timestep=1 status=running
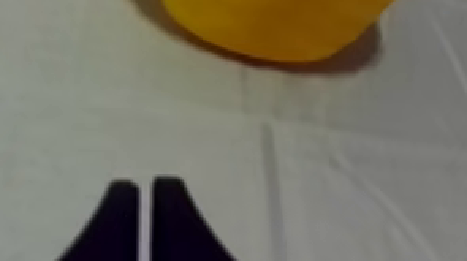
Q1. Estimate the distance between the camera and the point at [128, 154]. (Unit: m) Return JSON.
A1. {"value_m": 0.314}

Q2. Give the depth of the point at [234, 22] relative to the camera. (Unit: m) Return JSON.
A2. {"value_m": 0.353}

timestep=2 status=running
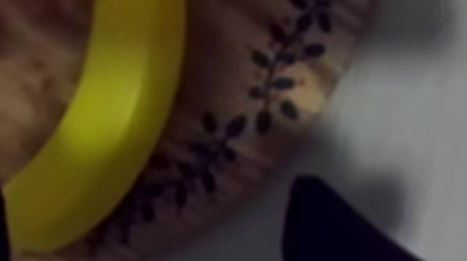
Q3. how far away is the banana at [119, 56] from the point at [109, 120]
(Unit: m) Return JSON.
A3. {"value_m": 0.020}

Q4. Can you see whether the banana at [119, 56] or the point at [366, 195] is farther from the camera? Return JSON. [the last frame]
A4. {"value": "point at [366, 195]"}

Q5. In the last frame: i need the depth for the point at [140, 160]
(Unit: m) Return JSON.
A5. {"value_m": 0.199}

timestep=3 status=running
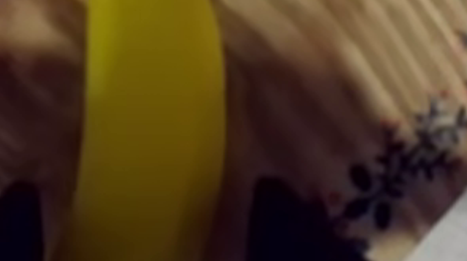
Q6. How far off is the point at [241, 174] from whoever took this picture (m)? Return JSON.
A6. {"value_m": 0.150}

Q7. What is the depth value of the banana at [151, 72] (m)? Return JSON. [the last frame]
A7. {"value_m": 0.121}

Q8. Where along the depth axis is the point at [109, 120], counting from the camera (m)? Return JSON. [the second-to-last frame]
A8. {"value_m": 0.189}

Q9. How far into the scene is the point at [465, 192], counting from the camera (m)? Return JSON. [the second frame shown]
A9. {"value_m": 0.227}

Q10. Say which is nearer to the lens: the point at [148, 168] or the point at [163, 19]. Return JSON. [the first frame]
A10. {"value": "point at [148, 168]"}

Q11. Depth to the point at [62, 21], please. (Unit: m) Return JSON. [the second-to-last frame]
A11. {"value_m": 0.227}

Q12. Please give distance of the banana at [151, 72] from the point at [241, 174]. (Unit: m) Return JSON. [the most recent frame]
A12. {"value_m": 0.041}

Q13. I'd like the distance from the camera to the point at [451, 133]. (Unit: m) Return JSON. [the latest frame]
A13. {"value_m": 0.143}

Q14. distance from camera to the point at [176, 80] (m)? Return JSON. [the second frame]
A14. {"value_m": 0.200}

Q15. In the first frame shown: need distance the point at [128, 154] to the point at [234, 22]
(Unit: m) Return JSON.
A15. {"value_m": 0.100}

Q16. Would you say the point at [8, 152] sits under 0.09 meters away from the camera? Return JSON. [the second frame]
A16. {"value": false}

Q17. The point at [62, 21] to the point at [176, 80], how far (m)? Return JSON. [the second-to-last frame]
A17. {"value_m": 0.059}

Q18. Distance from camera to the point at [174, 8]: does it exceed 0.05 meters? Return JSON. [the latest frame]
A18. {"value": true}

